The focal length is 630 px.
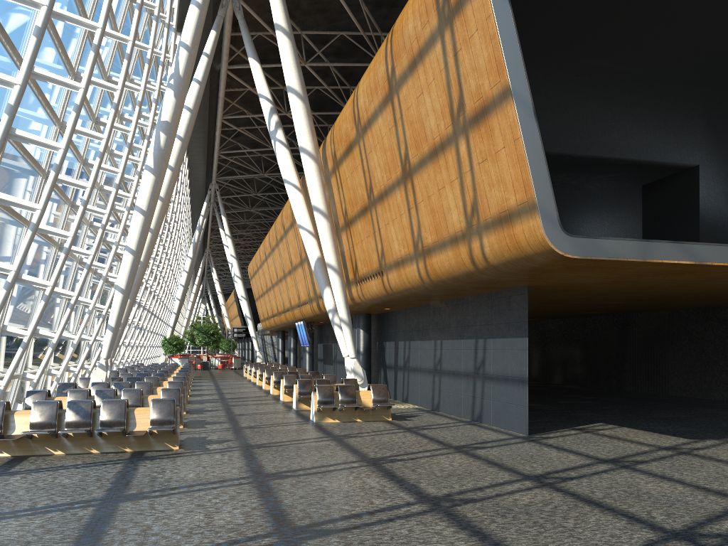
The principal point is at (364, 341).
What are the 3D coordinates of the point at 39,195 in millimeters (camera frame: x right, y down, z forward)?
(-6772, -3044, 13078)

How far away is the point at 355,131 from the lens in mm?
15260

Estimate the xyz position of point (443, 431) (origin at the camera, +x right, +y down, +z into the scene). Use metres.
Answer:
(1.70, 1.92, 13.33)

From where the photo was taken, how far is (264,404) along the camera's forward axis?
19.7 m

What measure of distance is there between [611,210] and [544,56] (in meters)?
5.85

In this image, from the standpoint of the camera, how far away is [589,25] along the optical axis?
42.1ft

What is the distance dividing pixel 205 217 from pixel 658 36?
4532cm

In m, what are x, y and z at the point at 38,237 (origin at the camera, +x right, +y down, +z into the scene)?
(-7.28, -2.32, 14.00)

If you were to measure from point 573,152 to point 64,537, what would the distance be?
14130mm

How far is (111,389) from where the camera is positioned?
44.9 ft

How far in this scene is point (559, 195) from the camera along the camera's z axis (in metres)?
17.9

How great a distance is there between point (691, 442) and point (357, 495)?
7531 millimetres

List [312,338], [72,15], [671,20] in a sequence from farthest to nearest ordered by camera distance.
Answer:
[312,338], [671,20], [72,15]

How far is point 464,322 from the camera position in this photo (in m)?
15.7

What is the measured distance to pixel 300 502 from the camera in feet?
23.5

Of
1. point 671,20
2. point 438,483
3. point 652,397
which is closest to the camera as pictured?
point 438,483

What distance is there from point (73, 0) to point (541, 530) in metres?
12.8

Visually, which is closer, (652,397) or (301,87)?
(301,87)

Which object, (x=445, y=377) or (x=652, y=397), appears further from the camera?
(x=652, y=397)

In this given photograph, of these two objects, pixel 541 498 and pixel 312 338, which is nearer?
pixel 541 498

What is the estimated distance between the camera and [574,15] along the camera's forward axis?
40.5 ft

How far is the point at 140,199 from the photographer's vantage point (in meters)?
17.2

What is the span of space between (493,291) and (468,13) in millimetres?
6343
